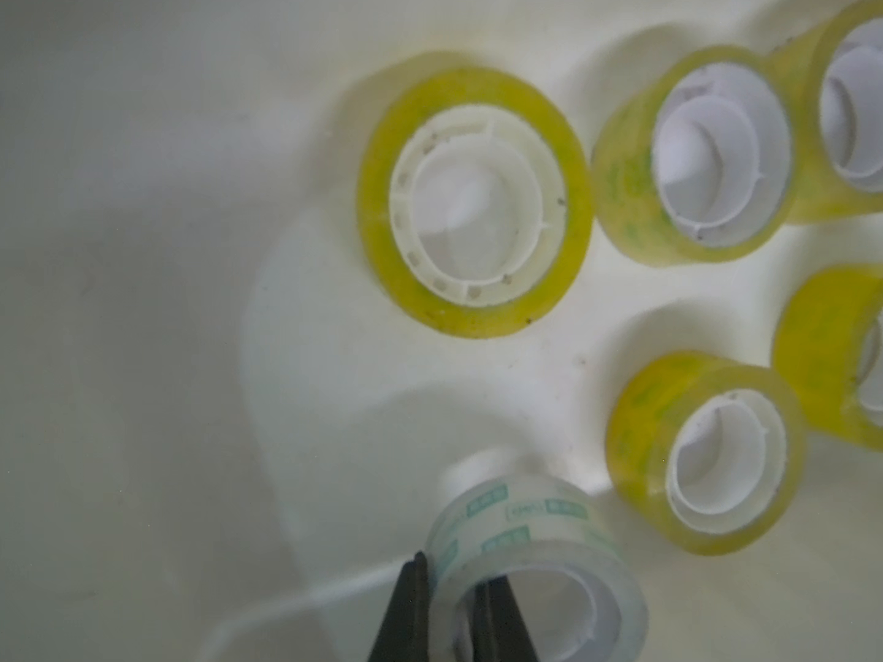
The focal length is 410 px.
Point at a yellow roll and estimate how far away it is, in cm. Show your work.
Position in the image: (707, 447)
Endpoints: (607, 430), (800, 477)
Span in the image = √((800 − 607)² + (477 − 430)²) = 199 px
Actual span ≈ 5.2 cm
Depth = focal length × actual span / span in the image = 410 × 5.2 / 199 = 10.7 cm
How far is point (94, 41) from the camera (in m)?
0.08
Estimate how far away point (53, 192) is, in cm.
8.0
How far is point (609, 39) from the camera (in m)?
0.10
